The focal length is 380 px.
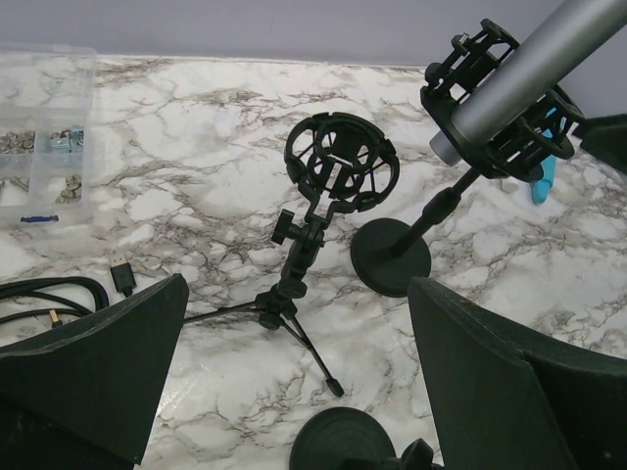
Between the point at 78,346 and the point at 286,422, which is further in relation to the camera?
the point at 286,422

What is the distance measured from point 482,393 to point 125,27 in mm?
626

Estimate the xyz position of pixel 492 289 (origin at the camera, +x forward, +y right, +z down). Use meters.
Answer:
(0.529, 0.244, 0.069)

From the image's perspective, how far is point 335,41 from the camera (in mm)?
640

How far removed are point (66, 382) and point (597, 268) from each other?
72.5 centimetres

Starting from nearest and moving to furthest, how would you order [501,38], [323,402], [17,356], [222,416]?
[17,356] < [501,38] < [222,416] < [323,402]

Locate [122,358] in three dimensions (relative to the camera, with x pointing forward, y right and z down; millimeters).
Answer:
(99, -50, 31)

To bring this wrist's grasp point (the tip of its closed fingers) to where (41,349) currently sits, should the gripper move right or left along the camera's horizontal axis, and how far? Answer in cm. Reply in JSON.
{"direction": "left", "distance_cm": 5.1}

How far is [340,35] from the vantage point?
2.068ft

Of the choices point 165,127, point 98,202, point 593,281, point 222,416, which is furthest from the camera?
point 593,281

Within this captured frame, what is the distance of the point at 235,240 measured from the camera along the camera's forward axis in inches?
18.11

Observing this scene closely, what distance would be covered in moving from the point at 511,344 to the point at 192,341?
36.6cm

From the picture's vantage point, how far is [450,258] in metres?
0.533

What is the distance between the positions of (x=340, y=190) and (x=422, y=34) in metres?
0.517

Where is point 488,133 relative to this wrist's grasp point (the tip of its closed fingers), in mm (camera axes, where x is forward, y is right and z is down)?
(97, 117, -87)

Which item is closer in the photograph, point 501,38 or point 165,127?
point 501,38

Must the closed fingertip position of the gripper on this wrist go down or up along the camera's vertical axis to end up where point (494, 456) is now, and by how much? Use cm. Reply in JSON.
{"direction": "down", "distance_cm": 2.8}

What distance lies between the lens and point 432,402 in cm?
12.2

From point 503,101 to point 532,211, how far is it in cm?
45.8

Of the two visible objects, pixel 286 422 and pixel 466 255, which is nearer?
pixel 286 422

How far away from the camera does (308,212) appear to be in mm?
277

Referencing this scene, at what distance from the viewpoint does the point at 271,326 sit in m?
0.371

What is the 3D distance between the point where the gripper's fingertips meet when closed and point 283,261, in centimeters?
31.6

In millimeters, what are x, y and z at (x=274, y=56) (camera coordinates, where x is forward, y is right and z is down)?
(630, -68, -303)

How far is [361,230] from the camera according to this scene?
0.501m

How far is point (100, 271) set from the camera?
1.318ft

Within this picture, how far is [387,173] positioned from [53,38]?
49.5cm
